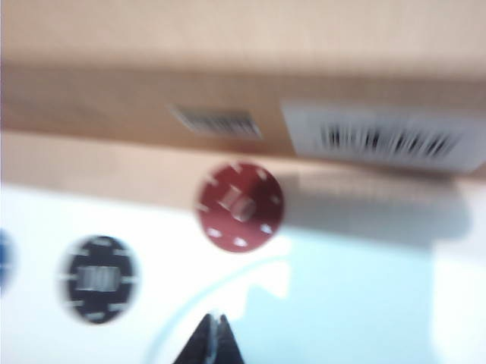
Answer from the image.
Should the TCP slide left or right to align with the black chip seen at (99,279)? left
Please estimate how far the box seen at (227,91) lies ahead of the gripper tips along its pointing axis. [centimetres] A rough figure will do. 3
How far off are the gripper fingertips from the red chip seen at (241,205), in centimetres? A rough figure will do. 6
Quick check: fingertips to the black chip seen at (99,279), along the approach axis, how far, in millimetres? 45
